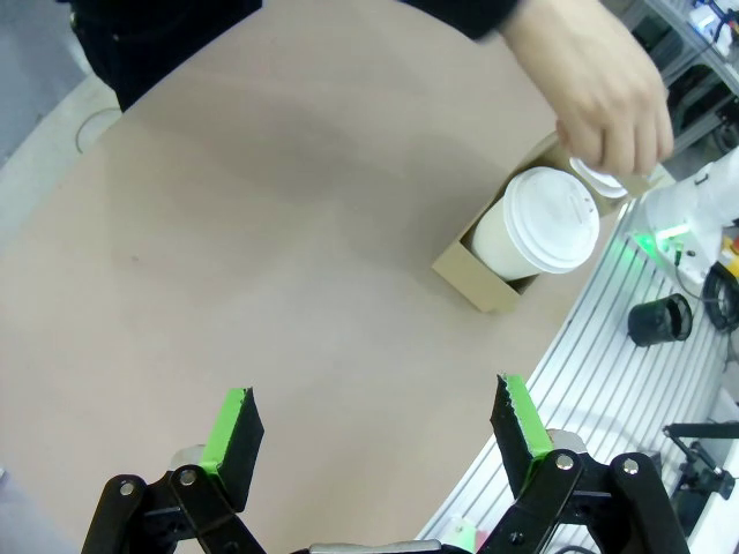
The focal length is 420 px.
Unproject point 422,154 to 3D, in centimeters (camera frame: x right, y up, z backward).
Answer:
(6.6, 16.2, -50.6)

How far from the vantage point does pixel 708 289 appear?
0.74 meters

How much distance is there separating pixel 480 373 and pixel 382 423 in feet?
0.41

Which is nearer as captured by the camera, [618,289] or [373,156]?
[373,156]

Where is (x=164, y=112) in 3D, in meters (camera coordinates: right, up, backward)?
(-0.266, 0.221, -0.467)

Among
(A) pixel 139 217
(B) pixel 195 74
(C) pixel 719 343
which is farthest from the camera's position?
(C) pixel 719 343

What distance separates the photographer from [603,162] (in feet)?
0.81

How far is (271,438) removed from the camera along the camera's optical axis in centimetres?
40.7

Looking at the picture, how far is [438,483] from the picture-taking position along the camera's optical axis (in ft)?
1.38

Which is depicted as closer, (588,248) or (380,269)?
(588,248)

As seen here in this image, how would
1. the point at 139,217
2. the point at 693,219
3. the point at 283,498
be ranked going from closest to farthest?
the point at 283,498
the point at 139,217
the point at 693,219

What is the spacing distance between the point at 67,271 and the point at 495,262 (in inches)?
18.80

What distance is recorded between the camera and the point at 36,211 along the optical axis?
1.351 ft

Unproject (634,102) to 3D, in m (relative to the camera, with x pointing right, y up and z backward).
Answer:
(0.169, 0.115, -0.211)

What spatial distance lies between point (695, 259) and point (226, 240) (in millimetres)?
898

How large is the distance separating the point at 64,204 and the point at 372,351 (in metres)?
0.42

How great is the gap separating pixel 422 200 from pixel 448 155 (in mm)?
78

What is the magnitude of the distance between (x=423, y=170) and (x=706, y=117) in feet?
7.14

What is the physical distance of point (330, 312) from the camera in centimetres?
44.6

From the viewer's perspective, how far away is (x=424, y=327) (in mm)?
458

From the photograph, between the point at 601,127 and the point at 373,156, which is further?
the point at 373,156

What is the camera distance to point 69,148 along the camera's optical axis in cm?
133.9

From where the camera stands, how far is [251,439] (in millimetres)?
125
